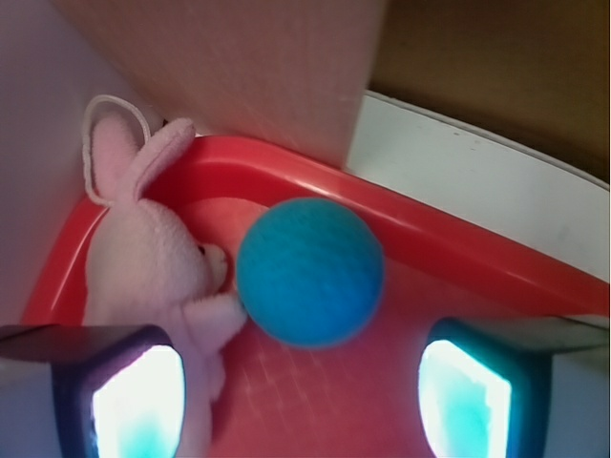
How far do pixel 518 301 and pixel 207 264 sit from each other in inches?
4.12

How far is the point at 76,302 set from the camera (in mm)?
105

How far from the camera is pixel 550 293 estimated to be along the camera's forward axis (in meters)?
0.093

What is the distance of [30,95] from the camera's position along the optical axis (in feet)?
0.261

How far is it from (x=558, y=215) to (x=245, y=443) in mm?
146

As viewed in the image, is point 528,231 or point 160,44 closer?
point 160,44

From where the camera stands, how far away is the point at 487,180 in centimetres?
12.1

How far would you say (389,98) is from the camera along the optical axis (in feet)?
0.422

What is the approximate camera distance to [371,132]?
12.7 cm

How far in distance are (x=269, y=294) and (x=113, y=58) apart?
8.4cm

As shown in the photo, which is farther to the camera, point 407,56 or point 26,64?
point 407,56

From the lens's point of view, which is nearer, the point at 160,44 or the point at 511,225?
the point at 160,44

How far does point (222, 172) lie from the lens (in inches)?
4.34

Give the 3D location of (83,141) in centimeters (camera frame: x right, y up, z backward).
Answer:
(-6.8, 3.0, -10.0)

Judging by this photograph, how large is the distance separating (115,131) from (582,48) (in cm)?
14.5

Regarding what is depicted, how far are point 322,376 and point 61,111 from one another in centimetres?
12.0

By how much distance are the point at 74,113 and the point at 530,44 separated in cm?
14.0

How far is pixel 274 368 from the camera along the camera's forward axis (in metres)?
0.109

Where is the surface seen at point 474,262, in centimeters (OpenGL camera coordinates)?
(5.9, -0.9, -9.8)

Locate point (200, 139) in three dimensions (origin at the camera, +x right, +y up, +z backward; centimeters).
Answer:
(-3.1, 3.3, -10.8)

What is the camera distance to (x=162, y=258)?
0.085m
